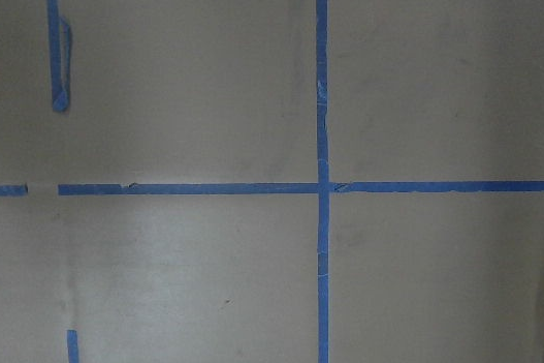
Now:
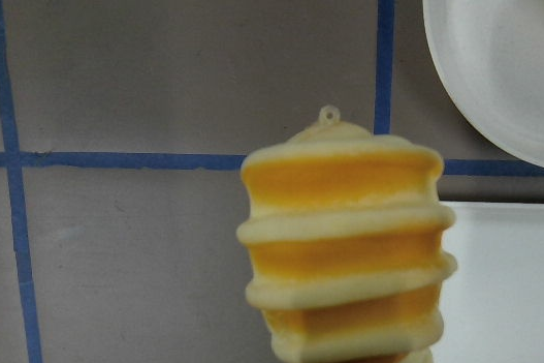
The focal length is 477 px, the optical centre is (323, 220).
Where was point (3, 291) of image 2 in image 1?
[305, 281]
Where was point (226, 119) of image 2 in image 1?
[472, 158]
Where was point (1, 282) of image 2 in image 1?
[305, 275]
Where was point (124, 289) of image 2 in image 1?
[393, 277]
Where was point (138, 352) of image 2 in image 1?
[399, 323]
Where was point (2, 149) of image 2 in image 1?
[317, 181]
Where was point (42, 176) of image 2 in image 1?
[343, 199]
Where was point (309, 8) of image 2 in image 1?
[530, 86]
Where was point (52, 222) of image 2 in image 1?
[346, 231]
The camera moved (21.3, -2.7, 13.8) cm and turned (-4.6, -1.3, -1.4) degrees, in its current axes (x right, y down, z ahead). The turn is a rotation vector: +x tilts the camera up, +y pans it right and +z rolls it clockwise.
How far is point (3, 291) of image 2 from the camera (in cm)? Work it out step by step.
Match in image 1: (305, 281)
Lens distortion: small
With the camera's turn undone = (305, 281) rotated by (4.6, 1.3, 1.4) degrees = (315, 242)
Shift in x = 315 - 3 = 312 px
Pixels from centre = 315 - 323 = -8 px
Depth = (focal length * move right - pixels from centre * move ahead) / shift = (477 * 21.3 - (-8) * 13.8) / 312 = (10160.1 - (-110.4)) / 312 = 10270.5 / 312 = 32.9 cm
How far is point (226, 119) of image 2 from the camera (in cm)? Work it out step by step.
Match in image 1: (472, 158)
Lens distortion: small
With the camera's turn undone = (472, 158) rotated by (4.6, 1.3, 1.4) degrees = (488, 122)
Shift in x = 488 - 226 = 262 px
Pixels from centre = 488 - 323 = 165 px
Depth = (focal length * move right - pixels from centre * move ahead) / shift = (477 * 21.3 - 165 * 13.8) / 262 = (10160.1 - 2277) / 262 = 7883.1 / 262 = 30.1 cm
